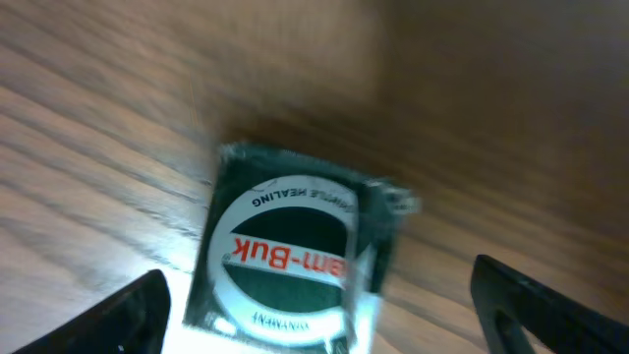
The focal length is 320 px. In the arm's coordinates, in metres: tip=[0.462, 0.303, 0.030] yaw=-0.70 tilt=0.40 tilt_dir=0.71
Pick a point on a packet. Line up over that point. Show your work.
Packet: pixel (305, 217)
Spot straight below the gripper: (310, 288)
Gap right in the picture ≈ -0.001 m
Gap up in the picture ≈ 0.021 m
Picture right, in the arm's axes = (cos(yaw), sin(yaw)) = (cos(-0.70), sin(-0.70)) = (0.765, -0.644)
Picture up, in the arm's axes = (-sin(yaw), cos(yaw)) = (0.644, 0.765)
Move = gap right × picture right + gap up × picture up = -0.001 × (0.765, -0.644) + 0.021 × (0.644, 0.765) = (0.013, 0.017) m
New position = tip + move = (0.462, 0.303) + (0.013, 0.017) = (0.475, 0.320) m
Length of the move = √(0.013² + 0.017²) = 0.021 m
Lined up before the move (within 0.02 m)? 0.021 ≥ 0.02, so no
